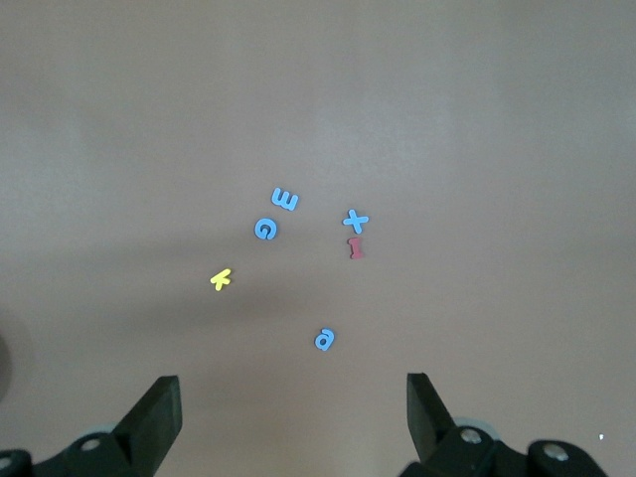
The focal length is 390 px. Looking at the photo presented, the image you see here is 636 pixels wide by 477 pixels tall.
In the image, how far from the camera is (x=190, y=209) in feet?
1.874

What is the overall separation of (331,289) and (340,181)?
0.166 meters

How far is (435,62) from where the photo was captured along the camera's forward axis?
55.6 cm

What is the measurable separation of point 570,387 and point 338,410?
0.388 m

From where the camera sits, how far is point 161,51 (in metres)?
0.540

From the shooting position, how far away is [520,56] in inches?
22.00

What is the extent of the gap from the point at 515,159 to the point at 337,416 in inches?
19.36

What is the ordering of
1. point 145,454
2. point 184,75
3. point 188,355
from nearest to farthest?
point 145,454 → point 184,75 → point 188,355

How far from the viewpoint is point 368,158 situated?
57.1 centimetres

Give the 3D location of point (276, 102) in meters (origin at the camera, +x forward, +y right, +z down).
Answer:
(0.556, -0.063, -0.199)

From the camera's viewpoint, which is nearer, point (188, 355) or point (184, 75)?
point (184, 75)

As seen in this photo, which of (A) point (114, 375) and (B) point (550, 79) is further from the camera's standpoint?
(A) point (114, 375)

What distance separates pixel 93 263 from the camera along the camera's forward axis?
0.577 m

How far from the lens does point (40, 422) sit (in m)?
0.607

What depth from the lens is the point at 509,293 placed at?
60.7 cm

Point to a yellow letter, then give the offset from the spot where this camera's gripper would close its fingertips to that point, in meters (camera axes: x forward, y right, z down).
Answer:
[221,279], offset (0.417, -0.139, 0.000)

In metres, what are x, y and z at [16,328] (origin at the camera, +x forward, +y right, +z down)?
(0.586, -0.467, 0.136)

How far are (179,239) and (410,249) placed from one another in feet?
1.153
